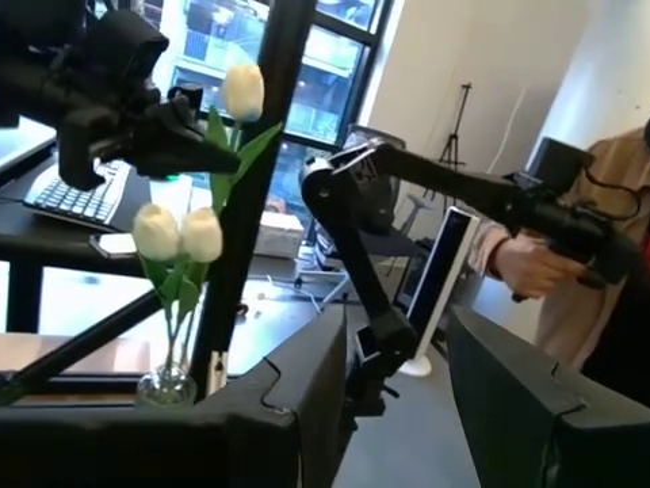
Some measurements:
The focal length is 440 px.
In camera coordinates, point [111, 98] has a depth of 0.37 m.
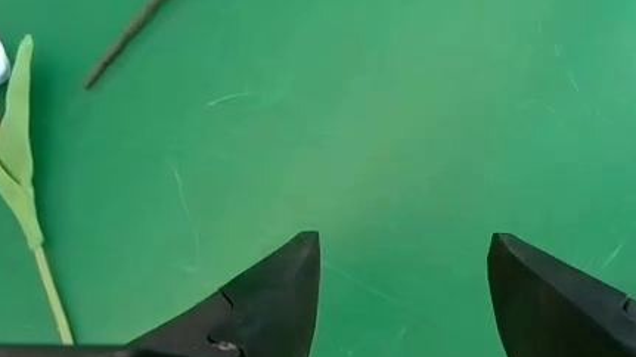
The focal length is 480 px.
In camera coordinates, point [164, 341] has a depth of 0.06 m.
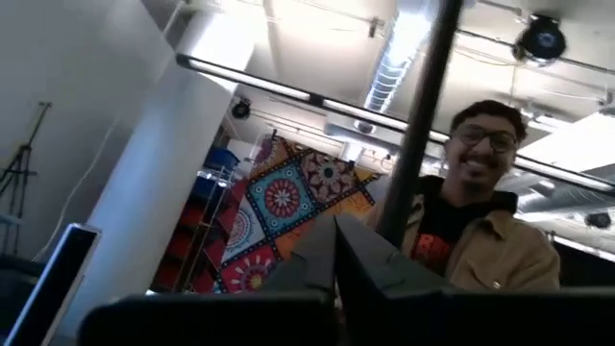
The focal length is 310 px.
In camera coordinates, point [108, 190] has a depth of 2.81 m.
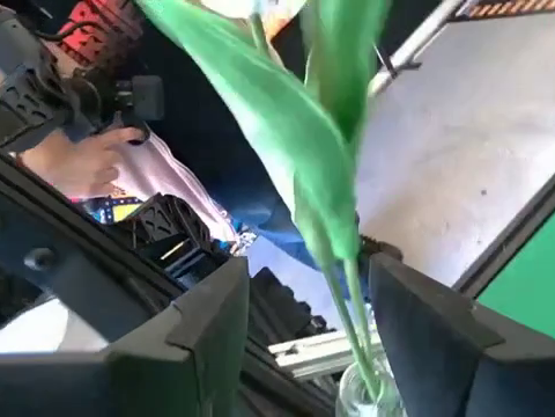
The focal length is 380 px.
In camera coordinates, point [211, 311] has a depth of 0.07 m.
